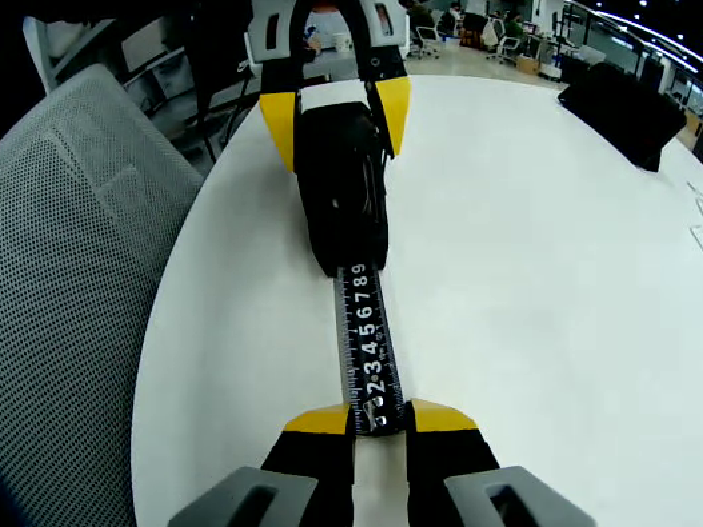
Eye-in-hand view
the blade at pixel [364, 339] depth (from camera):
13.5 cm
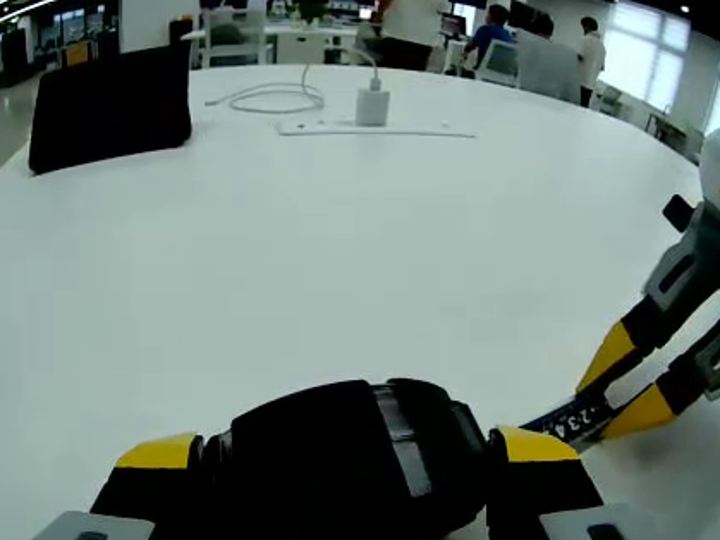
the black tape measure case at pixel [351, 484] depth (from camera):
7.0 cm
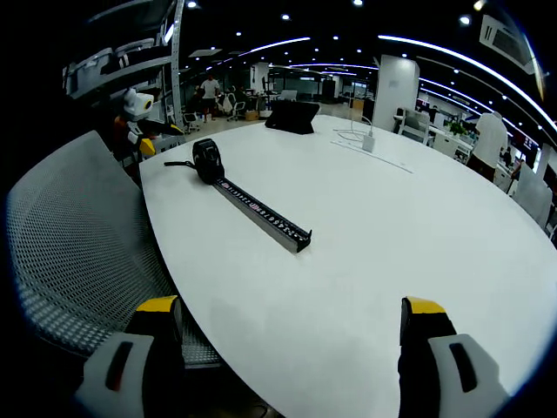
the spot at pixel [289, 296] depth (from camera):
18.2 cm
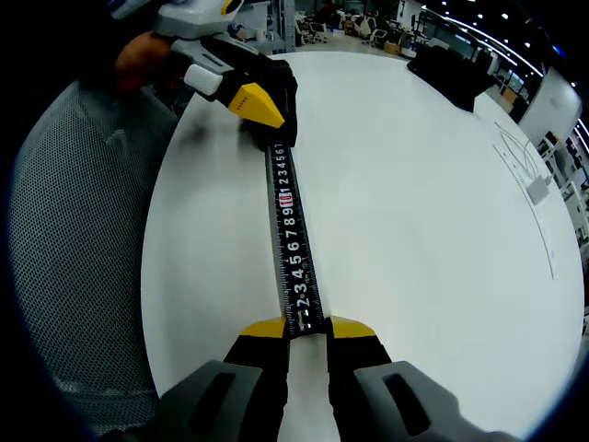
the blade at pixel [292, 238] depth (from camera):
13.7 cm
